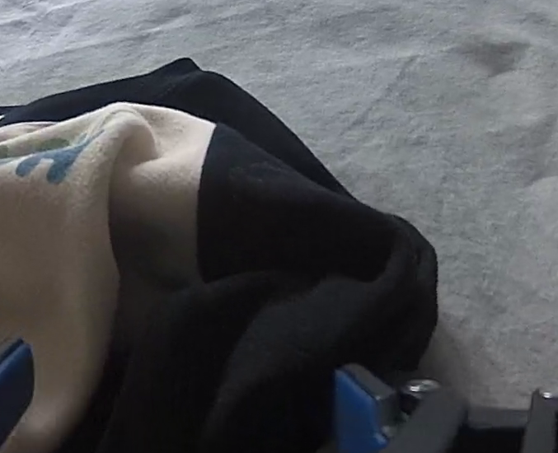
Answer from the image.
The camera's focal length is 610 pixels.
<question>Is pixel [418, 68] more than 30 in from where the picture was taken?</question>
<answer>no</answer>
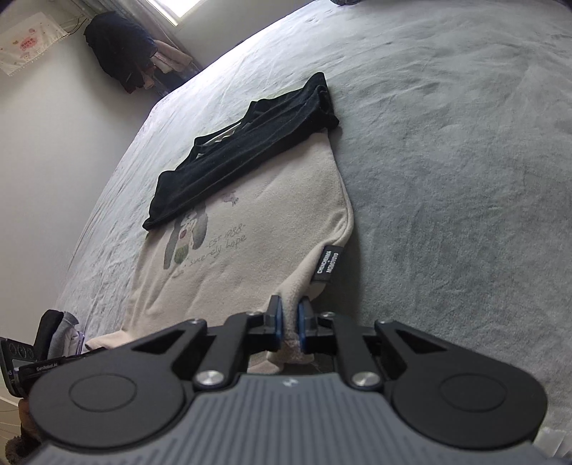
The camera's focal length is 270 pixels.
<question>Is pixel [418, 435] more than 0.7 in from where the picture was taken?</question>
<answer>yes</answer>
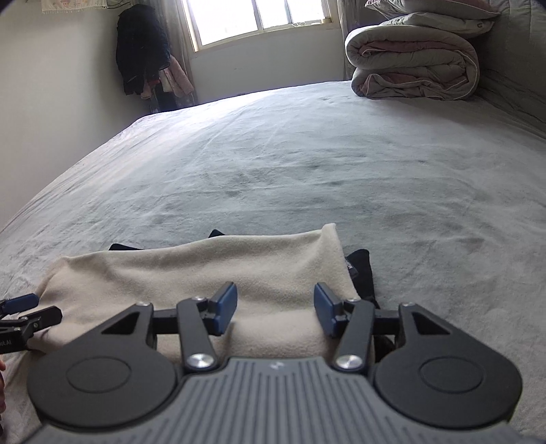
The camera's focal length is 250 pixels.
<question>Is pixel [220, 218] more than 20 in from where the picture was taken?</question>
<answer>no</answer>
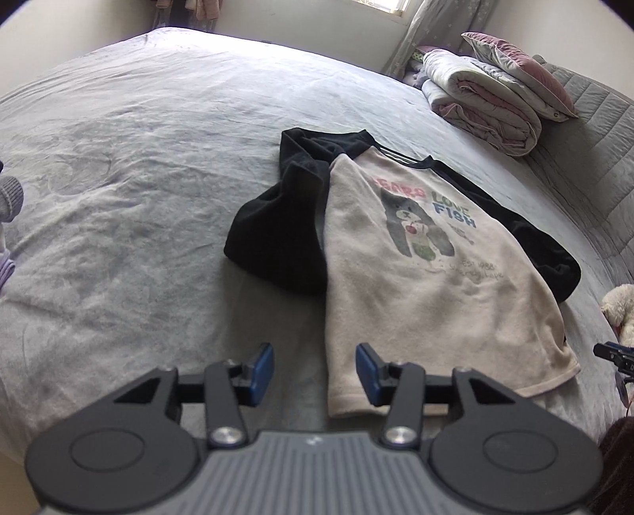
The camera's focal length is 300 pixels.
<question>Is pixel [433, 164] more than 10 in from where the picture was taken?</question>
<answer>yes</answer>
